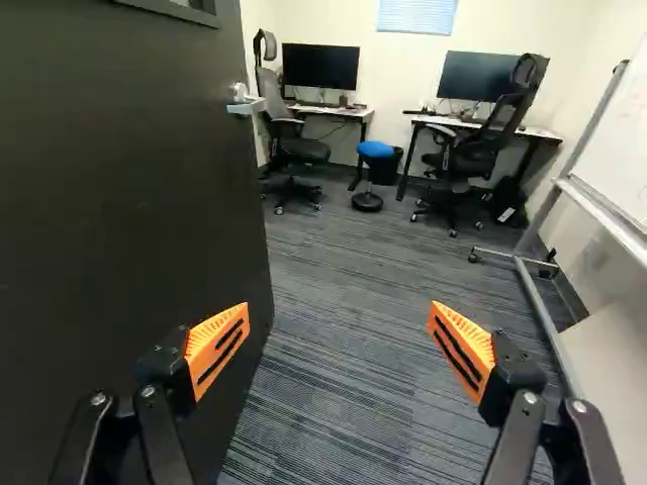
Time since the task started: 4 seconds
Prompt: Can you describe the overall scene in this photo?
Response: The view looks past a dark door into a small office with a striped grey carpet. Two desks with monitors and black office chairs stand along the far wall, with a blue-topped stool between them. A whiteboard on a wheeled frame is on the right.

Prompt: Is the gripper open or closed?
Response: Open

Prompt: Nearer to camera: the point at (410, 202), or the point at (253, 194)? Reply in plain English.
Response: The point at (253, 194) is in front.

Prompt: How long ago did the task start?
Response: 4 seconds

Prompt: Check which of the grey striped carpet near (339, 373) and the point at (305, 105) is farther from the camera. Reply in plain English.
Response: The point at (305, 105).

